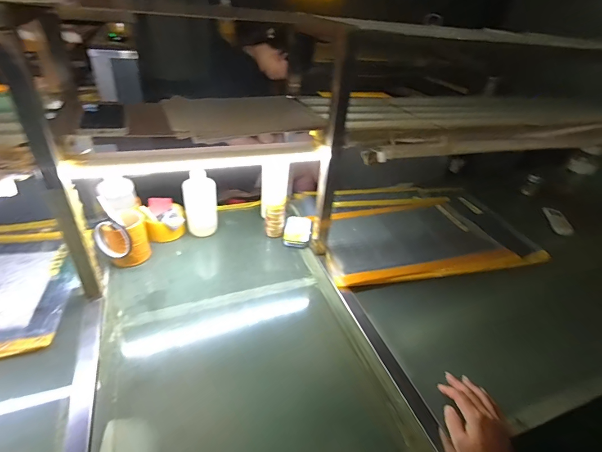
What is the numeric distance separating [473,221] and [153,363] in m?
0.99

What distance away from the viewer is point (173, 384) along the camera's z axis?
0.57 m

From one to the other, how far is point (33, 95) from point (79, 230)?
0.23 meters

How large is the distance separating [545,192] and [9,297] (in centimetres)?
163.3

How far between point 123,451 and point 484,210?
45.56 inches

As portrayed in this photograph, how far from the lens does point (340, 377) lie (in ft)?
2.03

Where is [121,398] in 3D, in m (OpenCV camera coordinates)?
(-0.281, 0.269, 0.537)

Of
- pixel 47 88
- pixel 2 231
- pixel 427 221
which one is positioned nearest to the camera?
pixel 47 88

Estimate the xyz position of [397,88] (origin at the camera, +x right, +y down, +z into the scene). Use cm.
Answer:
(48.4, -68.6, 171.9)

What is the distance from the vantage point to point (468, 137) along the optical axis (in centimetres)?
123.5

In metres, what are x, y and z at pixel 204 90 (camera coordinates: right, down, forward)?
(-0.699, -0.983, 2.494)

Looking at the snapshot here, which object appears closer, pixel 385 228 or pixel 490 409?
pixel 490 409

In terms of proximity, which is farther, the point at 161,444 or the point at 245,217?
the point at 245,217

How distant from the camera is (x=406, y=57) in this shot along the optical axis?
4.939 ft

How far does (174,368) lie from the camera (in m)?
0.58

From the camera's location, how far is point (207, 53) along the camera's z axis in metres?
2.31

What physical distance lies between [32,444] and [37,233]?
18.20 inches

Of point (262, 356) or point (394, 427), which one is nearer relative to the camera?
point (394, 427)

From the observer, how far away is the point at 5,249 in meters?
0.76

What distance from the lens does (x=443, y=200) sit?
1.23 meters

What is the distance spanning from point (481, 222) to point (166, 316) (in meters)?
0.96

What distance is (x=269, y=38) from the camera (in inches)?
57.24

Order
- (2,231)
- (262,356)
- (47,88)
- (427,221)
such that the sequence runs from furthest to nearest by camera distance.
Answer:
(427,221), (2,231), (47,88), (262,356)
